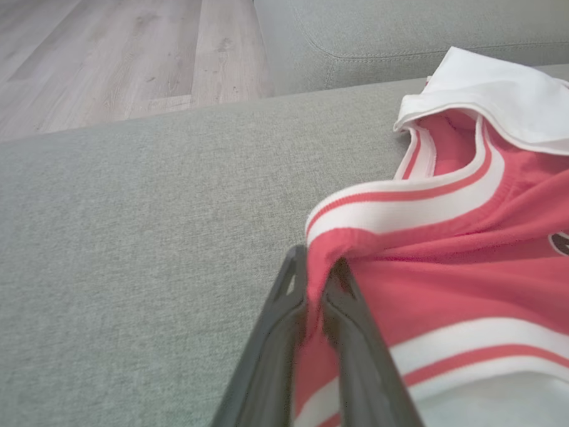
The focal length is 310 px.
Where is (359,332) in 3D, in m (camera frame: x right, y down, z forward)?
(0.017, 0.028, 0.068)

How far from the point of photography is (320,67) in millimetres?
435

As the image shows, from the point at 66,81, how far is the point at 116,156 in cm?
125.0

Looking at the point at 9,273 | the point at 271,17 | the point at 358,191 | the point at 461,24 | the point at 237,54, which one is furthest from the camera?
the point at 237,54

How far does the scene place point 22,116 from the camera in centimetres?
105.1

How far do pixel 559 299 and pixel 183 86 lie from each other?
3.847 ft

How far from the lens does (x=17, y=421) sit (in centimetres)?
11.8

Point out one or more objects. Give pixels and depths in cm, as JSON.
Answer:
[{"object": "garment", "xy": [508, 291], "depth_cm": 10.2}]

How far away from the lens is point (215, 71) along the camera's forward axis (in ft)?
3.748

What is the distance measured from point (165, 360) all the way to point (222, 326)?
1.01 inches

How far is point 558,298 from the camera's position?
0.098 meters

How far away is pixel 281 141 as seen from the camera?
219 millimetres

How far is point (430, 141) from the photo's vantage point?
0.588ft

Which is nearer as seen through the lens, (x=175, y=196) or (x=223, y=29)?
(x=175, y=196)

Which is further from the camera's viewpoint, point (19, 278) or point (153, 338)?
point (19, 278)

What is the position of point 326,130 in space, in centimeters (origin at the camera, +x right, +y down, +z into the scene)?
(3.1, -6.0, 22.2)

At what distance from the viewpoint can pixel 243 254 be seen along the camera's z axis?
0.155 metres

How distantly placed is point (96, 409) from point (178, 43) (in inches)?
58.42
